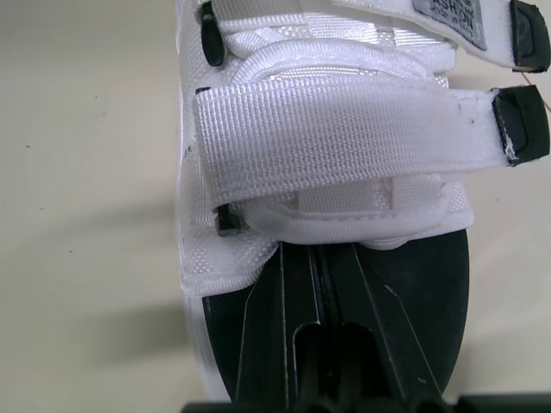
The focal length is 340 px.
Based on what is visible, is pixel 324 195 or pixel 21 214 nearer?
pixel 324 195

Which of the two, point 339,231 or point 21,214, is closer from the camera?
point 339,231

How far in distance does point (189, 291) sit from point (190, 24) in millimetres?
68

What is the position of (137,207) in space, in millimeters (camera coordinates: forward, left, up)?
(103, 43, 0)

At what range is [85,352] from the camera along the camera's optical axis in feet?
0.283

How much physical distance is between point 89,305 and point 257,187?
0.063 m

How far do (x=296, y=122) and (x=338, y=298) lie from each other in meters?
0.034

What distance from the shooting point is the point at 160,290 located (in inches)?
3.78

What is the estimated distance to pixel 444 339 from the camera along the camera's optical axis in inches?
3.84

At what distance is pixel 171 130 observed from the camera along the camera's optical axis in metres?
0.114

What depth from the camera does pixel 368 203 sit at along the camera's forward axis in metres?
0.070

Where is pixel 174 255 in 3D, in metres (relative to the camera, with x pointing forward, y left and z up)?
(0.100, 0.030, -0.014)

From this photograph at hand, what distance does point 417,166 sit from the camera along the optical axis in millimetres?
69

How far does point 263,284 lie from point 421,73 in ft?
0.203

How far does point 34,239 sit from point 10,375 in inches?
1.37

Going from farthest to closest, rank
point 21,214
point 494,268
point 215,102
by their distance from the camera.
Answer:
point 494,268, point 21,214, point 215,102

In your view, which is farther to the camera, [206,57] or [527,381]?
[527,381]

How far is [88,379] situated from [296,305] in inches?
2.42

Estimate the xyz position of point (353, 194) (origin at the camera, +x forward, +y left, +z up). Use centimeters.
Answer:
(6.9, -1.6, 0.3)

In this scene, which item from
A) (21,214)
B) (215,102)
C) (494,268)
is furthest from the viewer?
(494,268)

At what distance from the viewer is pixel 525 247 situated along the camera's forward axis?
0.424 ft

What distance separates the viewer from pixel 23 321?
86 millimetres

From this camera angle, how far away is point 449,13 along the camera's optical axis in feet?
0.297
